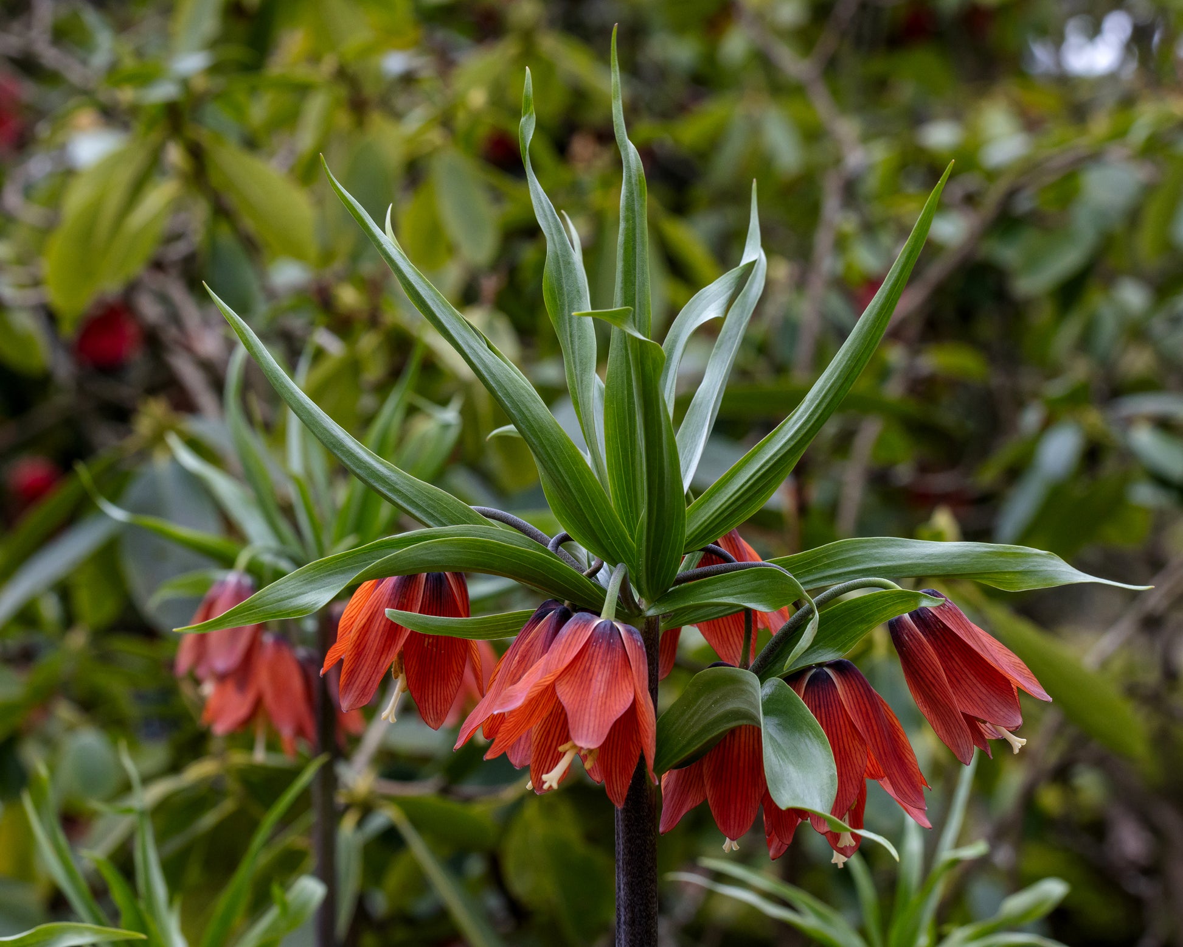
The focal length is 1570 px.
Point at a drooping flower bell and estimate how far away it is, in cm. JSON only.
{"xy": [860, 750], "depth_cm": 43.9}
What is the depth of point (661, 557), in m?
0.423
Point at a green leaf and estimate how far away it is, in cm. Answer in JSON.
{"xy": [412, 561], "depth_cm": 39.8}
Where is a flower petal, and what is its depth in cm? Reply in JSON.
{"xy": [838, 741], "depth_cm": 43.4}
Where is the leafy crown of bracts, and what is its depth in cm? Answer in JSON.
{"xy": [644, 490], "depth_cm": 42.0}
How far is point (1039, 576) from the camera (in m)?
0.415
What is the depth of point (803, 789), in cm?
38.3
